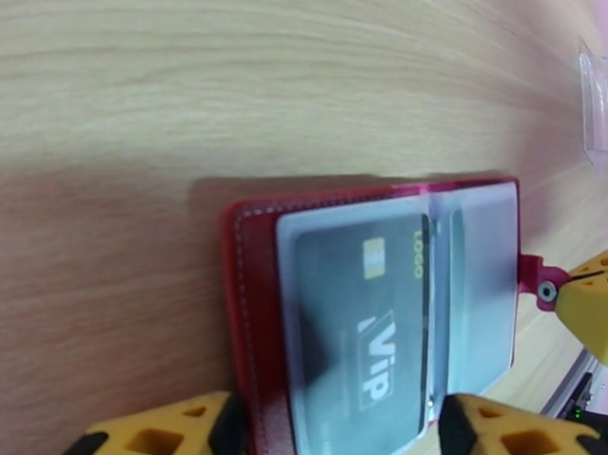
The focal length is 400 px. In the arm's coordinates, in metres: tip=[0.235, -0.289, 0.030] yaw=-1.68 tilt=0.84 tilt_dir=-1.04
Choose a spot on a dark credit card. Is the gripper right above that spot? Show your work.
Dark credit card: at (360, 327)
Spot straight below the gripper: (313, 396)
Offset right in the image: about 0.016 m
Offset up in the image: about 0.017 m
Image right, in the arm's axes = (cos(yaw), sin(yaw)) = (cos(-1.68), sin(-1.68)) = (-0.109, -0.994)
Image up, in the arm's axes = (-sin(yaw), cos(yaw)) = (0.994, -0.109)
Move = offset right * image right + offset up * image up = 0.016 * (-0.109, -0.994) + 0.017 * (0.994, -0.109) = (0.015, -0.018) m
Goal = tip + move = (0.235, -0.289) + (0.015, -0.018) = (0.250, -0.307) m
Distance to move = sqrt(0.015^2 + (-0.018)^2) = 0.023 m
Lined up (within 0.02 m)? 0.023 >= 0.02, so no
